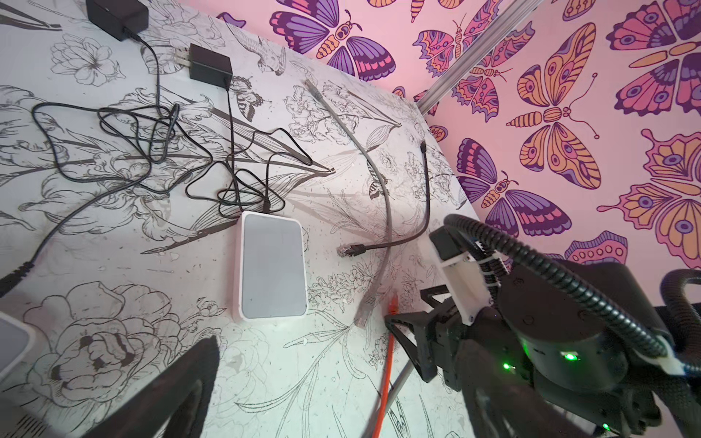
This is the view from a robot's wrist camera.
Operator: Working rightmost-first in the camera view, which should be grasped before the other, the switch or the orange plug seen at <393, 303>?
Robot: the orange plug
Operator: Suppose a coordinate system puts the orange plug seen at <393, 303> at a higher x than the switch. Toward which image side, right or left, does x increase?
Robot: right
